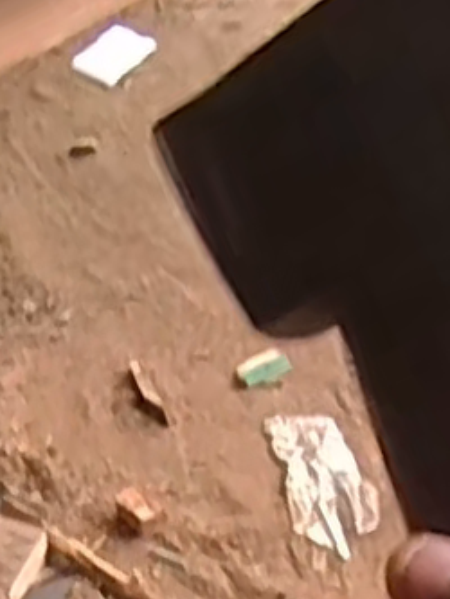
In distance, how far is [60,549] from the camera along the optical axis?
2.733 ft

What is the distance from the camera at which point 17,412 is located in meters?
0.931

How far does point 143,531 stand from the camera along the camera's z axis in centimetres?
85.8

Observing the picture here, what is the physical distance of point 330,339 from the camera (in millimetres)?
984
